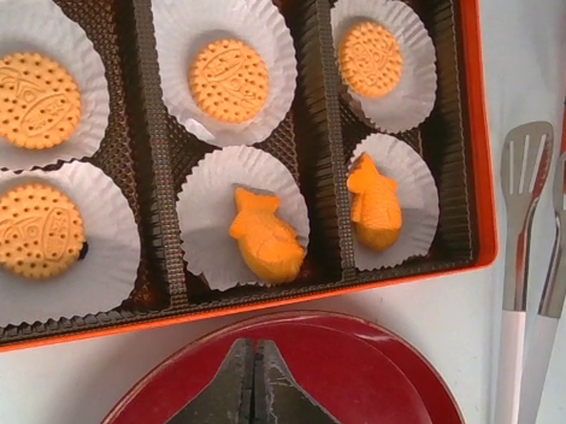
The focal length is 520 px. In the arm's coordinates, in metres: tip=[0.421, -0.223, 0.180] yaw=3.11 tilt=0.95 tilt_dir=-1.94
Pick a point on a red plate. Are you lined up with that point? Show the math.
Red plate: pixel (358, 369)
Going straight down, the gripper lands at: (161, 323)
Offset right in the image ≈ 0.151 m
Offset up in the image ≈ -0.041 m
Image right, in the arm's axes = (cos(yaw), sin(yaw)) = (cos(3.11), sin(3.11)) = (-1.000, 0.032)
Image up, in the arm's axes = (-sin(yaw), cos(yaw)) = (-0.032, -1.000)
Move = offset right × image right + offset up × image up = 0.151 × (-1.000, 0.032) + (-0.041) × (-0.032, -1.000) = (-0.150, 0.046) m
Target = tip + move = (0.421, -0.223) + (-0.150, 0.046) = (0.271, -0.177) m
Length of the move = √((-0.150)² + 0.046²) = 0.157 m
Lined up (within 0.02 m)? 0.157 ≥ 0.02, so no
